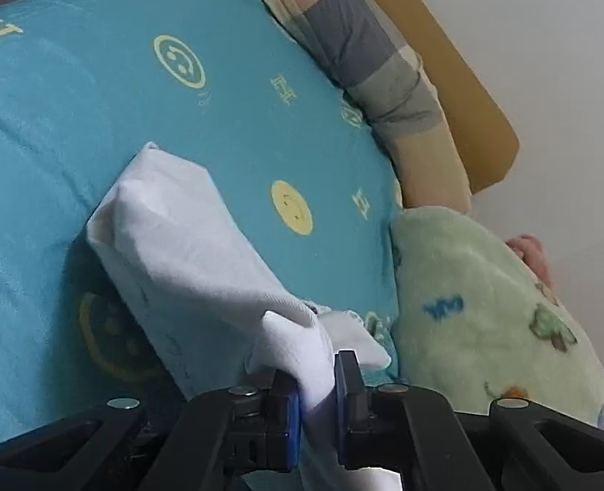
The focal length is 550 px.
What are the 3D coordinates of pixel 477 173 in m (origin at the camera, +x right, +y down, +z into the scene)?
(0.443, -0.181, 1.326)

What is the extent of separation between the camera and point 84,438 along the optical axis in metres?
0.085

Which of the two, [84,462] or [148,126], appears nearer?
[84,462]

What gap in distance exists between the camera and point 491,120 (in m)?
1.284

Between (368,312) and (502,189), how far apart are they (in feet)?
3.113

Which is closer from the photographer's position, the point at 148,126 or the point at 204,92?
the point at 148,126

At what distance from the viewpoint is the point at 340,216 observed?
72.3cm

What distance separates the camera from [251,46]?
0.731m

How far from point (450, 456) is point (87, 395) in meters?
0.277

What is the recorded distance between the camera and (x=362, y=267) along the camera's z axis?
2.330 feet

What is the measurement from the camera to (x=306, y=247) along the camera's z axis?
0.610 m

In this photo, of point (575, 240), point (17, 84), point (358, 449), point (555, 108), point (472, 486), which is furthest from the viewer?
point (575, 240)

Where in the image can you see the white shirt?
[180,250]

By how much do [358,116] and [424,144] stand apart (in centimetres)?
13.4

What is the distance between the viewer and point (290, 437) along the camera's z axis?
104mm

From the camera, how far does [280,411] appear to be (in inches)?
4.25

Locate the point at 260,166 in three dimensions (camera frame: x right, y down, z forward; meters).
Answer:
(-0.046, -0.089, 0.609)

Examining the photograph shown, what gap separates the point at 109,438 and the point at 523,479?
0.066 m
